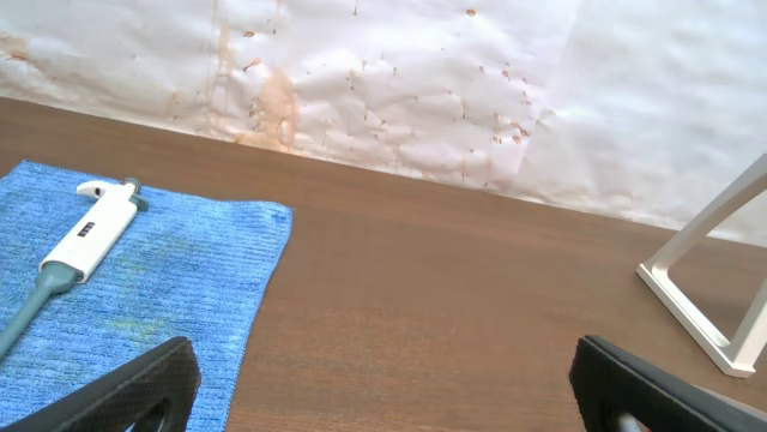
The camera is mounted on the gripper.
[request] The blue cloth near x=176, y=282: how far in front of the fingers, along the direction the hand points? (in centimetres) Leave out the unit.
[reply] 18.6
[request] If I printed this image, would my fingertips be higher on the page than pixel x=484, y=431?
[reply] yes
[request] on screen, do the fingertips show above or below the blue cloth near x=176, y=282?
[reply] below
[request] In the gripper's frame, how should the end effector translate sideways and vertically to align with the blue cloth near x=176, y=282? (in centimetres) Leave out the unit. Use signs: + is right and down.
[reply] (-18.1, 12.1)
